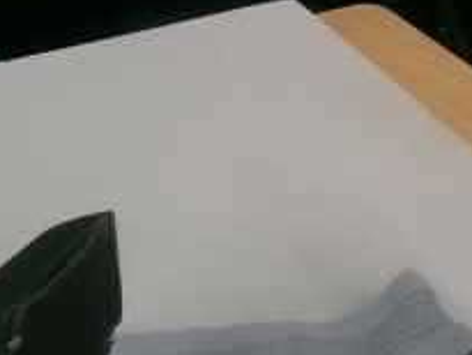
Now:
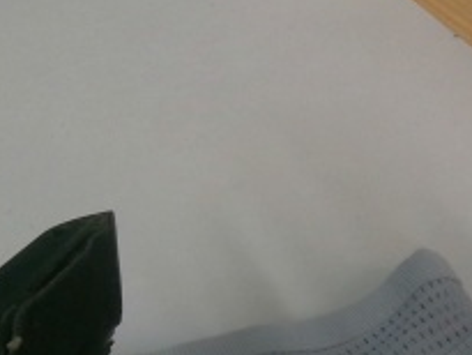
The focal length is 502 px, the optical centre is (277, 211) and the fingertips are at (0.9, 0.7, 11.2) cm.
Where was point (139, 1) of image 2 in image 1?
[181, 75]
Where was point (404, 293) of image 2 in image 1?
[394, 302]
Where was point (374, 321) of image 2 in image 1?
[373, 322]
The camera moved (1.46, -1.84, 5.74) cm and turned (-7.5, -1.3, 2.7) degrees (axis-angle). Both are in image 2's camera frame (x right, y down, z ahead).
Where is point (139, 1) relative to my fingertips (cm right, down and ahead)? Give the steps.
Match in image 1: (181, 75)
Lens distortion: small
Without the rotation = (181, 75) rotated by (7.5, 1.3, -2.7) degrees = (181, 7)
Disparity in x = 181 - 139 = 42 px
Pixels from centre = 181 - 277 = -96 px
Depth = (focal length × move right - pixels from centre × move ahead) / disparity = (502 × 1.46 - (-96) × 5.74) / 42 = (732.92 - (-551.04)) / 42 = 1283.96 / 42 = 30.6 cm
Right of the camera = (x - centre x) × depth / focal length = (139 - 277) × 30.6 / 502 = -8.4 cm
Down from the camera = (y - centre y) × depth / focal length = (1 - 211) × 30.6 / 502 = -12.8 cm
From the fingertips = (right, down, depth) - fingertips = (-8.4, -12.8, 30.6) - (0.9, 0.7, 11.2) = (-9.3, -13.5, 19.4) cm
Is that point where the fingertips would close? no
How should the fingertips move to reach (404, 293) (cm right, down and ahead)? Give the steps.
Match in image 1: (394, 302)
Lens distortion: small
Without the rotation = (394, 302) rotated by (7.5, 1.3, -2.7) degrees = (407, 230)
Disparity in y = 230 - 293 = -63 px
Pixels from centre = 230 - 211 = 19 px
Depth = (focal length × move down - pixels from centre × move ahead) / disparity = (502 × (-1.84) - 19 × 5.74) / (-63) = (-923.68 - 109.06) / (-63) = -1032.74 / (-63) = 16.4 cm
Right of the camera = (x - centre x) × depth / focal length = (404 - 277) × 16.4 / 502 = 4.1 cm
Down from the camera = (y - centre y) × depth / focal length = (293 - 211) × 16.4 / 502 = 2.7 cm
From the fingertips = (right, down, depth) - fingertips = (4.1, 2.7, 16.4) - (0.9, 0.7, 11.2) = (3.2, 2.0, 5.2) cm
Is that point where the fingertips would close? no
